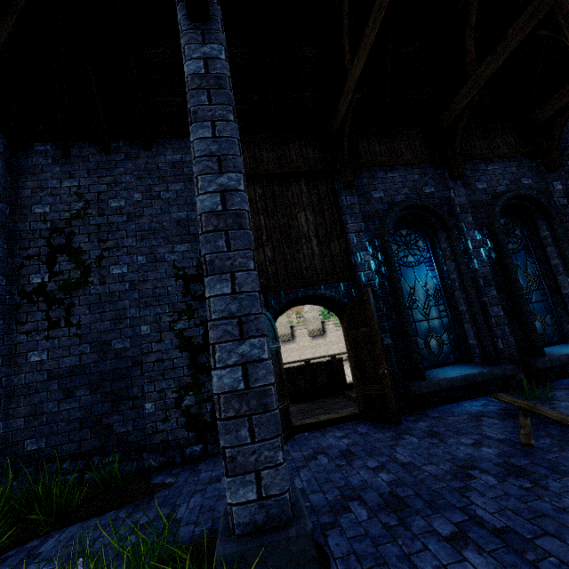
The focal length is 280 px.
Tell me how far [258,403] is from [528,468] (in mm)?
3340

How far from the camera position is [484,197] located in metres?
7.58

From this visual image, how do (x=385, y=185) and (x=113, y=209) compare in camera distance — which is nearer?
(x=113, y=209)

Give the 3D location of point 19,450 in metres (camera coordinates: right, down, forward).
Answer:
(-4.73, 2.95, 5.07)

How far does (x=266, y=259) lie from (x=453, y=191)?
207 inches

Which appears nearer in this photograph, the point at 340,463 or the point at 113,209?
the point at 340,463

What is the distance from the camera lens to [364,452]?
14.4 ft

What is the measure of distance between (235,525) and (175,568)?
706 mm

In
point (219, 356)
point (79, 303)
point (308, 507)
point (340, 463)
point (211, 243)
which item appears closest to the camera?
point (219, 356)

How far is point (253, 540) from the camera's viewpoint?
2.00 m

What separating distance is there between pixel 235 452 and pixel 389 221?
607cm

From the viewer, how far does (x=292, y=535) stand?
6.62 ft

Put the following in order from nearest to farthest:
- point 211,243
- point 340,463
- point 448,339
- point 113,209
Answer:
point 211,243 → point 340,463 → point 113,209 → point 448,339

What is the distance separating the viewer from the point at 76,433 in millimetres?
5230

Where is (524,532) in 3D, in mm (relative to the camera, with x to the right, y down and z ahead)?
(1965, 2023, 2324)

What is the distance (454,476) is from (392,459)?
2.85 feet

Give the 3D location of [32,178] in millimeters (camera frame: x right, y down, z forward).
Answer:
(-5527, -2330, 6238)

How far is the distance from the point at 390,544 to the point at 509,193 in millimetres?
8398

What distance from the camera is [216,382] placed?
90.4 inches

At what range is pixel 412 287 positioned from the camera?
716 cm

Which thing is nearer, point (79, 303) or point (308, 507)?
point (308, 507)

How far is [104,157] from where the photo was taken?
6.55m

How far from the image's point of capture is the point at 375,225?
6.99 meters
